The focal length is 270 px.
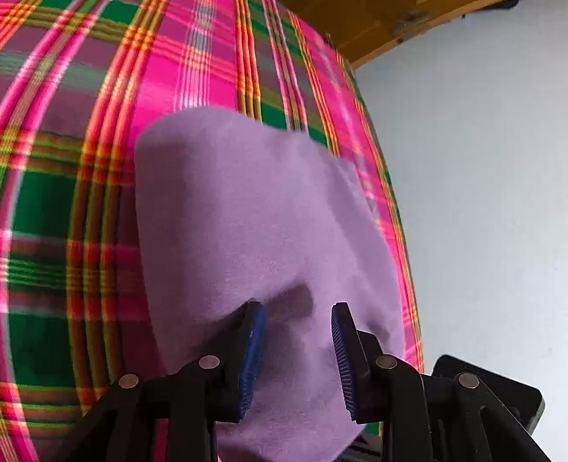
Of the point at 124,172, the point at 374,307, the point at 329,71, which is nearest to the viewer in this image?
the point at 124,172

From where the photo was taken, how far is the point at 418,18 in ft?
2.189

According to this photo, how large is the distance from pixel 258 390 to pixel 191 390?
0.052 metres

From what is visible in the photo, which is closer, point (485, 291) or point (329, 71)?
point (329, 71)

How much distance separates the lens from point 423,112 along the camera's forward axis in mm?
925

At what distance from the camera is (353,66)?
2.937 feet

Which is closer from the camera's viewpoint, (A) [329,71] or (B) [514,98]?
(A) [329,71]

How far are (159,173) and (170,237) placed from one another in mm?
31

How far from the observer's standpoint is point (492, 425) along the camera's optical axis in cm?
4.2

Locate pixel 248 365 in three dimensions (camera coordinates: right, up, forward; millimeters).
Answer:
(-12, -42, 78)

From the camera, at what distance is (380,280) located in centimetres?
19.5

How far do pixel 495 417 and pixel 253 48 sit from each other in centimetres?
35.5

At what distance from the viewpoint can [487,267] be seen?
746 millimetres

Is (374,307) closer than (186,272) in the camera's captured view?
No

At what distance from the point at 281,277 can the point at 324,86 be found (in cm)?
34.8

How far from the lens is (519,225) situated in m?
0.669

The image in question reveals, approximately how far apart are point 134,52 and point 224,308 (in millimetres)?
191

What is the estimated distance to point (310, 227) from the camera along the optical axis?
0.163 metres

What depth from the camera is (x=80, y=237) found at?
10.5 cm

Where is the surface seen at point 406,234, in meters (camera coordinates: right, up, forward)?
(0.472, -0.014, 0.974)

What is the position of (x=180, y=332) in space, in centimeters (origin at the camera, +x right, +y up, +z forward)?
(-4.4, -4.2, 10.3)

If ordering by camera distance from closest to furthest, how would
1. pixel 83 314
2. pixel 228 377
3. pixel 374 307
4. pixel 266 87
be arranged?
pixel 228 377, pixel 83 314, pixel 374 307, pixel 266 87
